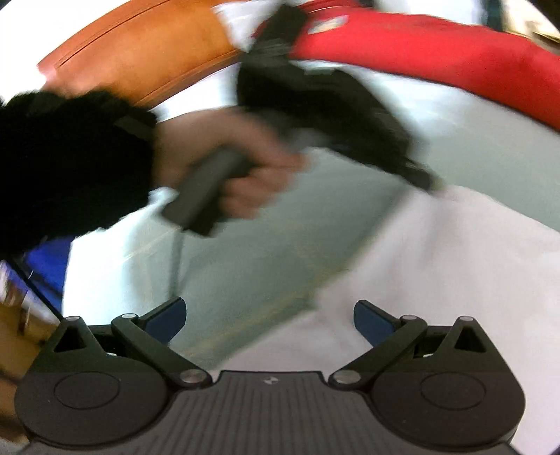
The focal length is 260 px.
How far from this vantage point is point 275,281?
0.205 m

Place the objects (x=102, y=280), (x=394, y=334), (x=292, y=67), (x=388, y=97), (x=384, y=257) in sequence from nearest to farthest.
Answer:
(x=394, y=334) < (x=292, y=67) < (x=384, y=257) < (x=102, y=280) < (x=388, y=97)

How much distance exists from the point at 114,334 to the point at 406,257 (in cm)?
18.5

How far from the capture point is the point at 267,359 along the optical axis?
0.164m

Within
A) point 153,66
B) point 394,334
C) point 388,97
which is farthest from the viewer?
point 153,66

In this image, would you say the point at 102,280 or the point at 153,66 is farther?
the point at 153,66

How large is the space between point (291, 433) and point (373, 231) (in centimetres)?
19.1

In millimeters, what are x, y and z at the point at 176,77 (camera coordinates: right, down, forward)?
(-434, -713, 940)

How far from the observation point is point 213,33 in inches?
34.28

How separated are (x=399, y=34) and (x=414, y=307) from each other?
1.931ft

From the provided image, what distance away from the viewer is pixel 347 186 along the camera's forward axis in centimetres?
25.4

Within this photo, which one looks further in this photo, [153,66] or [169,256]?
[153,66]

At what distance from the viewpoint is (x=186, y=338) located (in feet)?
0.637

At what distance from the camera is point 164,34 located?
2.626 feet

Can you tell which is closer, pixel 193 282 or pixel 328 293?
pixel 328 293

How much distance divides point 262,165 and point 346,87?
3.04 inches

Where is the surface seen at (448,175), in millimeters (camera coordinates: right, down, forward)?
(181, -67, 224)

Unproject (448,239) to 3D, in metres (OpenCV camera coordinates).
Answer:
(0.137, 0.000, 0.174)

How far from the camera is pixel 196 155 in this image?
167 millimetres

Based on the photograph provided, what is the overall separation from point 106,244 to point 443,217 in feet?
1.370

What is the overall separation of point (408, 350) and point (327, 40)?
2.510ft

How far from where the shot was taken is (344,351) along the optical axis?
150mm

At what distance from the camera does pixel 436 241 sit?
17.7 cm
